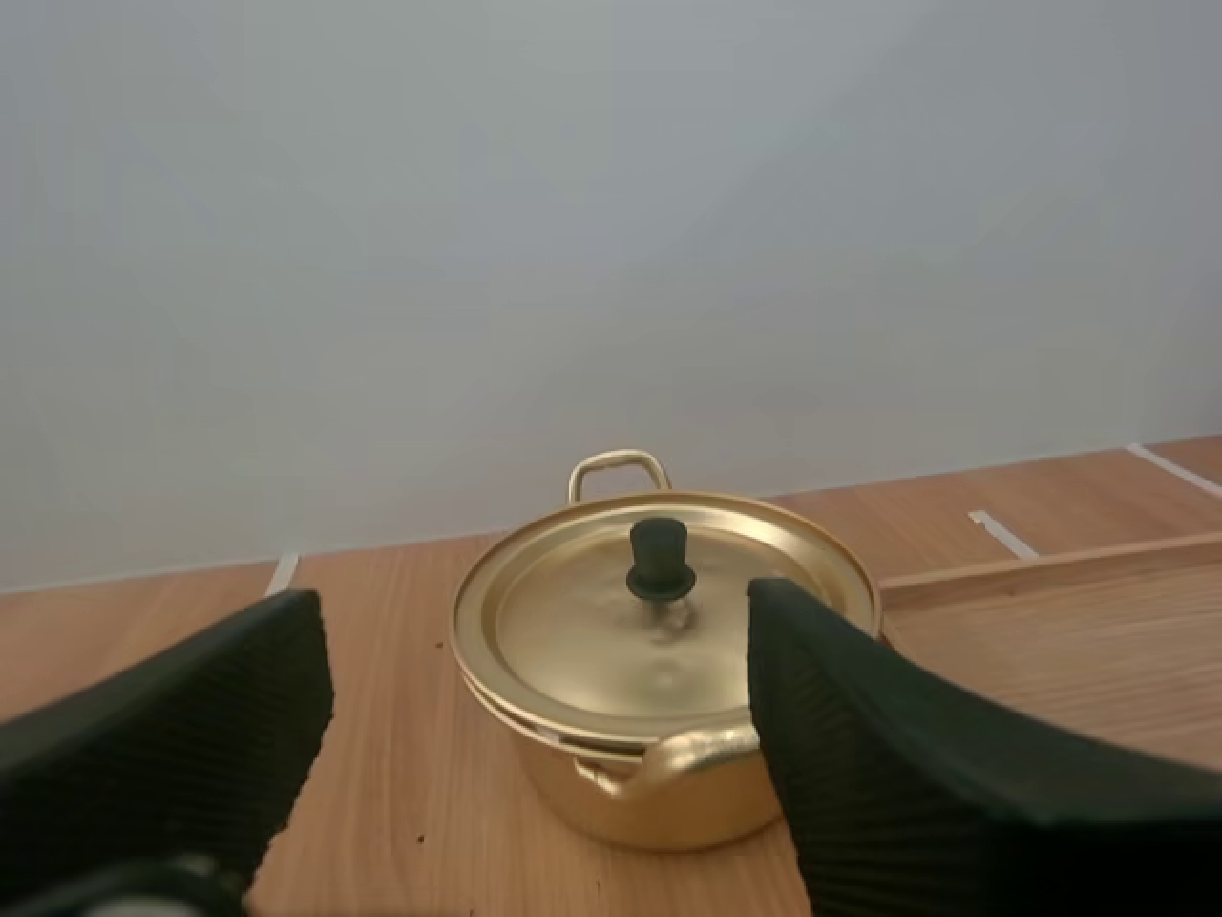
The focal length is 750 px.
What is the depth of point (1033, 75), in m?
0.436
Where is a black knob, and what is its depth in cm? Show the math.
Location: (659, 558)
Edges: (660, 518), (660, 602)
Span in pixels = 602 − 518 = 84 px
True span ≈ 3.3 cm
Depth = focal length × true span / span in pixels = 750 × 3.3 / 84 = 29.5 cm
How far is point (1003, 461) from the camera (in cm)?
54.4
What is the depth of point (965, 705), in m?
0.074
